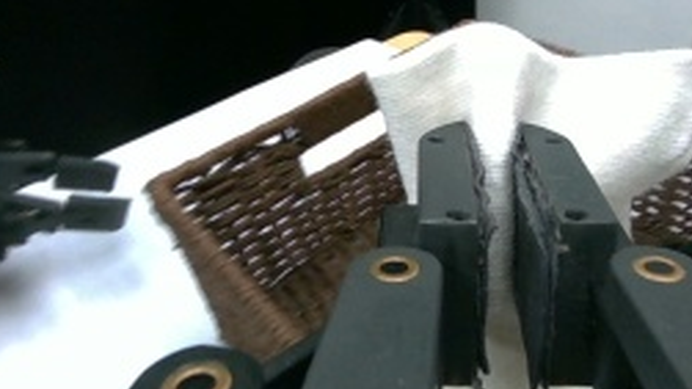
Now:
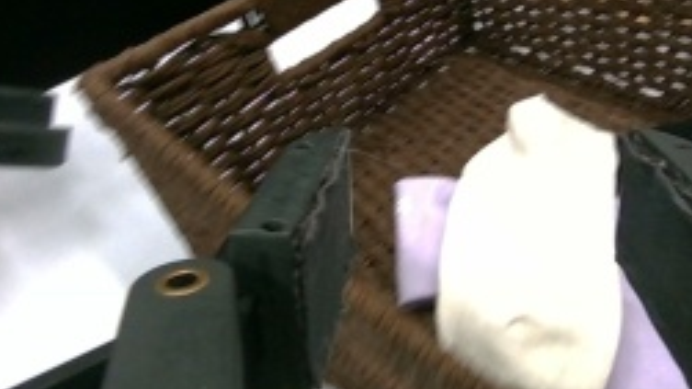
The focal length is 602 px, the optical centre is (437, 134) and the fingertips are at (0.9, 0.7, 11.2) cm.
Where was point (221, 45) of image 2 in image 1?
[262, 155]
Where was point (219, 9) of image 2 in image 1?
[264, 127]
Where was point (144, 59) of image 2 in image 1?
[200, 167]
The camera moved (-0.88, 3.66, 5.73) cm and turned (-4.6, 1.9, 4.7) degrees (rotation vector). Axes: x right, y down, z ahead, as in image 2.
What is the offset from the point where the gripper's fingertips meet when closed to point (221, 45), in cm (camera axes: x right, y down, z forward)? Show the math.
In image 1: (262, 155)
Lens distortion: small
Without the rotation = (262, 155) rotated by (4.6, -1.9, -4.7) degrees = (241, 122)
Parallax in y = 122 - 45 = 77 px
Pixels from centre = 122 - 134 = -12 px
Depth = (focal length * move down - pixels from centre * move ahead) / parallax = (602 * 3.66 - (-12) * 5.73) / 77 = (2203.32 - (-68.76)) / 77 = 2272.08 / 77 = 29.5 cm
Right of the camera = (x - centre x) * depth / focal length = (221 - 437) * 29.5 / 602 = -10.6 cm
Down from the camera = (y - centre y) * depth / focal length = (45 - 134) * 29.5 / 602 = -4.4 cm
From the fingertips = (right, down, depth) - fingertips = (-10.6, -4.4, 29.5) - (0.9, 0.7, 11.2) = (-11.5, -5.1, 18.3) cm
Is that point where the fingertips would close? no
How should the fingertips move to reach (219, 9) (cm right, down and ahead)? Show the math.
In image 1: (264, 127)
Lens distortion: small
Without the rotation = (264, 127) rotated by (4.6, -1.9, -4.7) degrees = (240, 93)
Parallax in y = 93 - 9 = 84 px
Pixels from centre = 93 - 134 = -41 px
Depth = (focal length * move down - pixels from centre * move ahead) / parallax = (602 * 3.66 - (-41) * 5.73) / 84 = (2203.32 - (-234.93)) / 84 = 2438.25 / 84 = 29.0 cm
Right of the camera = (x - centre x) * depth / focal length = (219 - 437) * 29.0 / 602 = -10.5 cm
Down from the camera = (y - centre y) * depth / focal length = (9 - 134) * 29.0 / 602 = -6.0 cm
From the fingertips = (right, down, depth) - fingertips = (-10.5, -6.0, 29.0) - (0.9, 0.7, 11.2) = (-11.4, -6.7, 17.8) cm
Is that point where the fingertips would close? no
